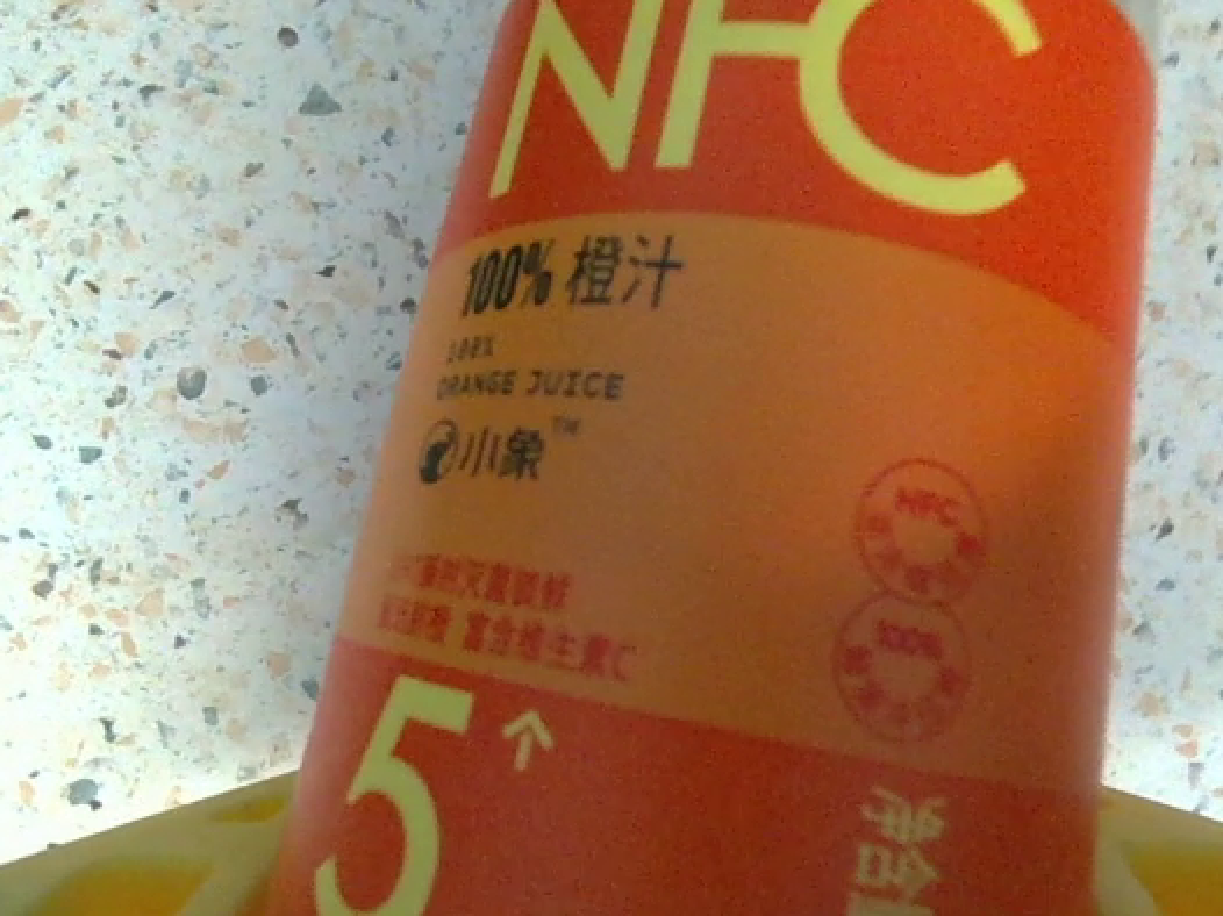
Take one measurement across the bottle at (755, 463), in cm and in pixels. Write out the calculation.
Real size ≈ 5.7 cm
Edges: (386, 443), (1124, 483)
Apparent size = sqrt((1124 - 386)^2 + (483 - 443)^2) = 739 px
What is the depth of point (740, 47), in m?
0.06
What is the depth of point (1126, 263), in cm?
6.9
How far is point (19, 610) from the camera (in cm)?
11.2
